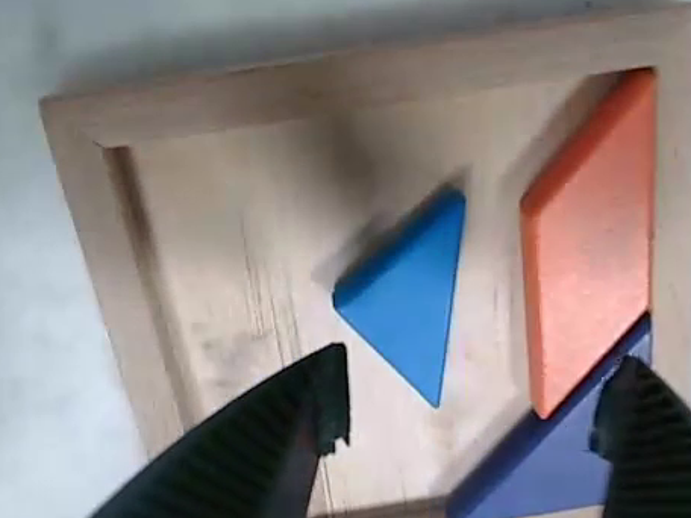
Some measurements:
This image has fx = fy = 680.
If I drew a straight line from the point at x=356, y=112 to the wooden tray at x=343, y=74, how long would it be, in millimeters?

8 millimeters

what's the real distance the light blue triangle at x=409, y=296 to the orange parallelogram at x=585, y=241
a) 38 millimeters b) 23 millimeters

a

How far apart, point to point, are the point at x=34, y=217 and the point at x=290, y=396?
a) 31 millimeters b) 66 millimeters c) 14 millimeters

b

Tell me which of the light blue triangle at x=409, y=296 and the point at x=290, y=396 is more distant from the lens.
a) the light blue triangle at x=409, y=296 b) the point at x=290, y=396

a

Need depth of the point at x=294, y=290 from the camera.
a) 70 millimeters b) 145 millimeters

b

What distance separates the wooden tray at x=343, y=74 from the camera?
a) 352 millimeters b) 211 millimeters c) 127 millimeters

c

